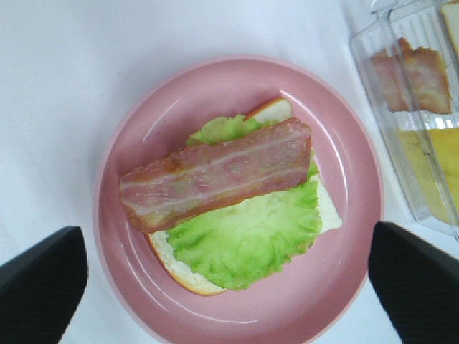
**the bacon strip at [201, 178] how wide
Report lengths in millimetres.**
41 millimetres

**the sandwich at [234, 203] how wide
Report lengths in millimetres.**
128 millimetres

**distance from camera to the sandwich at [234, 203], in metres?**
0.235 metres

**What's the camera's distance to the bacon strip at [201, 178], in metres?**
0.225 metres

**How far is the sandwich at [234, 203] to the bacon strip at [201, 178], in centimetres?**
2.9 centimetres

